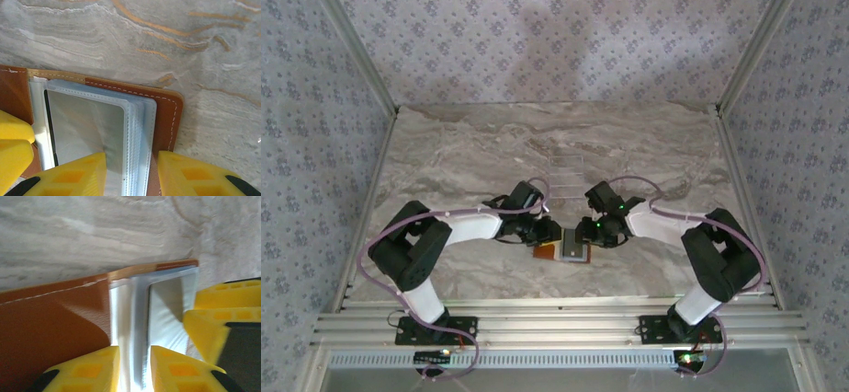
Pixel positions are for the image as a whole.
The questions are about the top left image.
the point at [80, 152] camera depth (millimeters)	100
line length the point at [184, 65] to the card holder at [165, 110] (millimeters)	24
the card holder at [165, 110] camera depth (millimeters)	83
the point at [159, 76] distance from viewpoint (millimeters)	82
